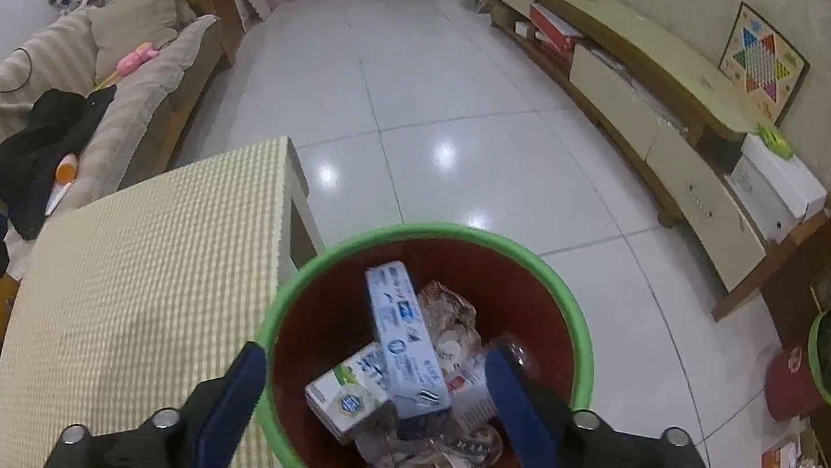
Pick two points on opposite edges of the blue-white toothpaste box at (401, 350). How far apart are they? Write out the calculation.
Real size ~ 3.7 cm
Edge pixels: (383, 355), (432, 344)
Size in the image = sqrt((432 - 383)**2 + (355 - 344)**2) = 50 px
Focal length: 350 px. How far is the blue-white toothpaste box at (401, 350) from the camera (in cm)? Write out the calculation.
Distance from the camera = focal length * real size / size in the image = 350 * 3.7 / 50 = 25.9 cm
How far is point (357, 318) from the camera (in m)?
0.351
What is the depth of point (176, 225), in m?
0.385
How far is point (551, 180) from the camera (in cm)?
93.1
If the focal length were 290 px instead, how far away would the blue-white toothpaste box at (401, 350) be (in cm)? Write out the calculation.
Distance from the camera = focal length * real size / size in the image = 290 * 3.7 / 50 = 21.5 cm
